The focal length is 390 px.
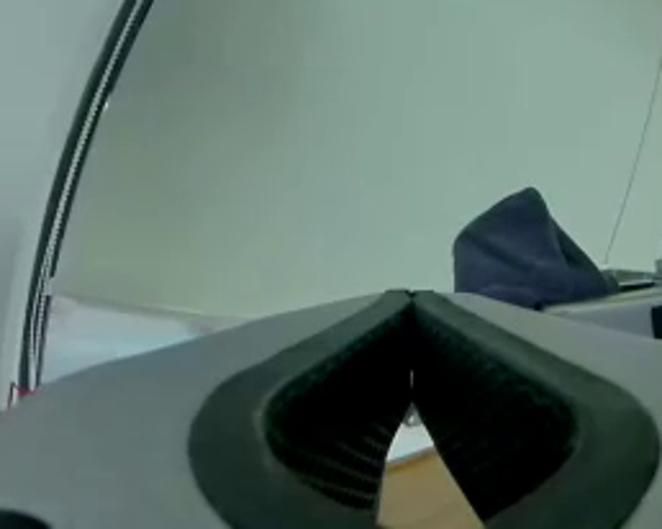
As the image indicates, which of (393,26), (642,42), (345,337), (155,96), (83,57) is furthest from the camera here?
(642,42)

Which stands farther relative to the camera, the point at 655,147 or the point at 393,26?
the point at 655,147

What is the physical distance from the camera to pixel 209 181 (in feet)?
1.71

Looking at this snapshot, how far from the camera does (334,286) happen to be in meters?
0.70

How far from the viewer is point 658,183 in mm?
1535

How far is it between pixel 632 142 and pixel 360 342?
1.65 metres

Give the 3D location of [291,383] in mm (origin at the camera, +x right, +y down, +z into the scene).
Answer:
(-8, 23, 81)

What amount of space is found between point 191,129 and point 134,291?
0.23m

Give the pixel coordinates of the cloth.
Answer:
(524, 240)

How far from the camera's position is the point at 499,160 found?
79.0 centimetres

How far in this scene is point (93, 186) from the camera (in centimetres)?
45.8

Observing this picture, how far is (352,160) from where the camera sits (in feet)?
2.00

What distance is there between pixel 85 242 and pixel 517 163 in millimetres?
851

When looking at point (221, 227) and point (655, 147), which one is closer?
point (221, 227)

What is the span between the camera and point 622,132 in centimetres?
110.9

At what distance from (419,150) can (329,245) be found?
9.18 inches

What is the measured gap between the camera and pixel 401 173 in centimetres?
67.0

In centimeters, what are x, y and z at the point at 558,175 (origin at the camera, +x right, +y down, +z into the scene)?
(63.0, -21.0, 95.4)
